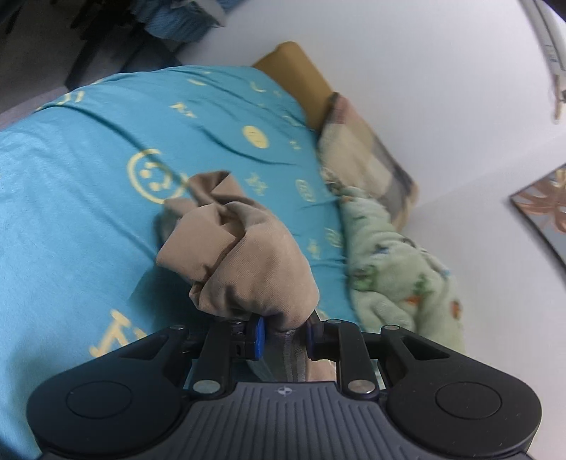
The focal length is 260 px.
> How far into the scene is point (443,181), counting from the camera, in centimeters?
It's 127.6 cm away.
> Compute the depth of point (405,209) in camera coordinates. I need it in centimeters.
I'd say 121.6 cm.
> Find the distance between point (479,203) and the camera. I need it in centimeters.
110.0 cm.
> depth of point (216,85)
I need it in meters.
Maybe 0.499 m.
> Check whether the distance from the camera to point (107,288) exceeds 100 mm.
yes
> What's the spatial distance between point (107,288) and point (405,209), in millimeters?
I get 1298 mm.
